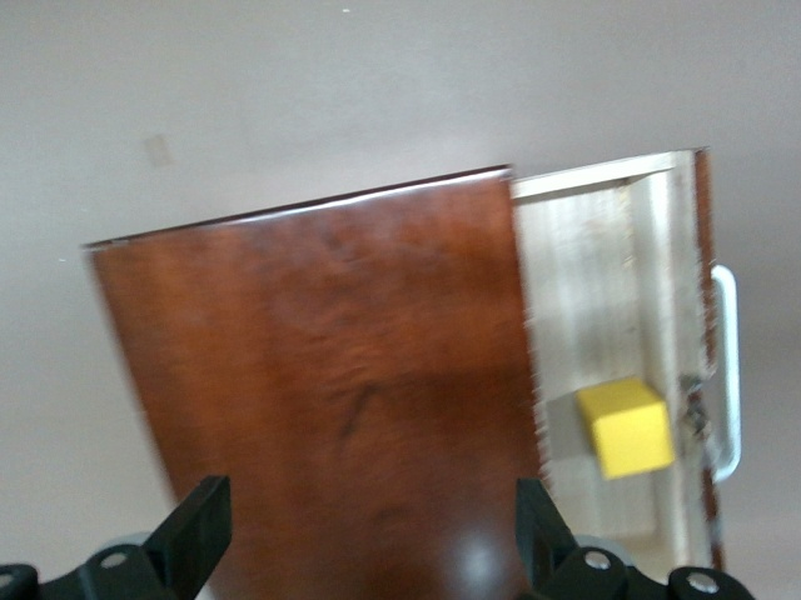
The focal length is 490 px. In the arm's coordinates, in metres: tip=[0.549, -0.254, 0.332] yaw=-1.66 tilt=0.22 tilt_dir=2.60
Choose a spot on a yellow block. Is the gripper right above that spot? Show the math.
Yellow block: at (623, 413)
Going straight down, the gripper lands at: (408, 347)
Offset right in the picture ≈ 0.147 m
Offset up in the picture ≈ -0.067 m
Picture right, in the arm's axes = (cos(yaw), sin(yaw)) = (cos(-1.66), sin(-1.66)) = (-0.089, -0.996)
Picture up, in the arm's axes = (-sin(yaw), cos(yaw)) = (0.996, -0.089)
Move = offset right × picture right + offset up × picture up = 0.147 × (-0.089, -0.996) + (-0.067) × (0.996, -0.089) = (-0.080, -0.140) m
New position = tip + move = (0.549, -0.254) + (-0.080, -0.140) = (0.469, -0.394) m
Distance to move = √((-0.080)² + (-0.140)²) = 0.161 m
Lined up (within 0.02 m)? 0.161 ≥ 0.02, so no
